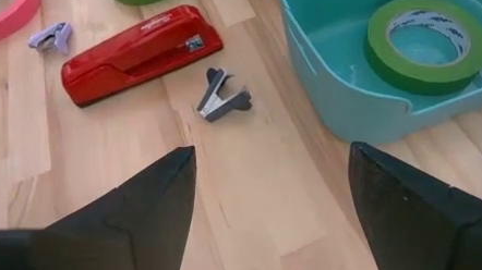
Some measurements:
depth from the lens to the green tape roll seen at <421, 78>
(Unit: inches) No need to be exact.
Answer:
Estimated at 14 in.
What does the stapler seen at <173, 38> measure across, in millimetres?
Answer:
60 mm wide.
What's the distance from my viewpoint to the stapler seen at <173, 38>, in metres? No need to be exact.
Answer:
Around 0.39 m.
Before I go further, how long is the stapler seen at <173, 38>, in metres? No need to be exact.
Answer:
It comes to about 0.17 m.
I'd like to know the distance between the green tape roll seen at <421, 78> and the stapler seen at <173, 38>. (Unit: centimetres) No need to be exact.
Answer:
About 26 cm, straight-line.
